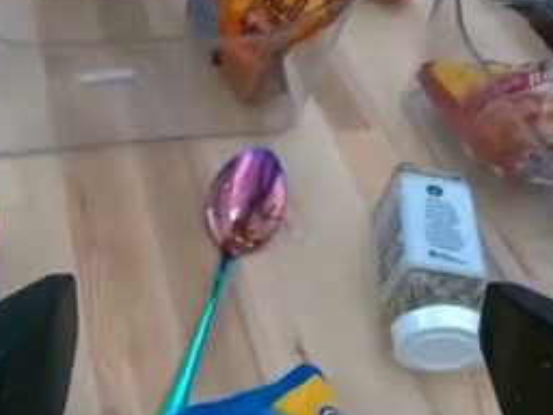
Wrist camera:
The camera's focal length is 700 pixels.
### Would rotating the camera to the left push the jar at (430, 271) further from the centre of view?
yes

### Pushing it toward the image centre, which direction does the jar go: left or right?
left

